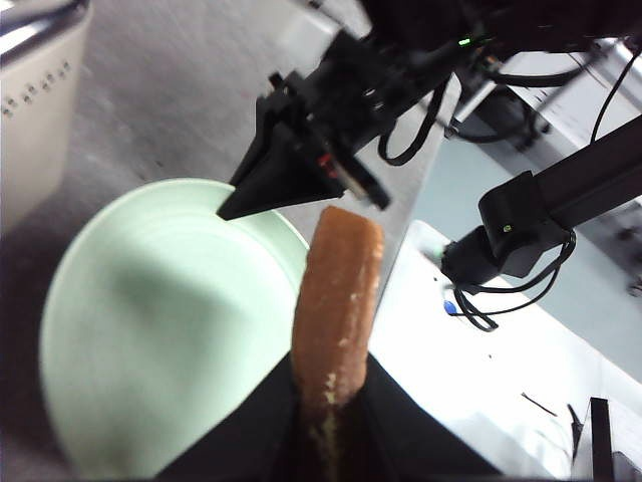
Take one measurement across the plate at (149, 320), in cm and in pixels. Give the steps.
True size ≈ 17.6 cm
Opposite edges: (48, 413), (280, 213)
Apparent size = √((280 − 48)² + (413 − 213)²) = 306 px
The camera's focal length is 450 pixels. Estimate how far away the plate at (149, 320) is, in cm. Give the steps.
Depth = focal length × true size / apparent size = 450 × 17.6 / 306 = 25.9 cm
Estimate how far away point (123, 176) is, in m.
0.401
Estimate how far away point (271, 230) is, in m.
0.319
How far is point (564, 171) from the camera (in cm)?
46.9
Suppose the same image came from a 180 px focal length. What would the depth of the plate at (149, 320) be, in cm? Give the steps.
Depth = focal length × true size / apparent size = 180 × 17.6 / 306 = 10.4 cm
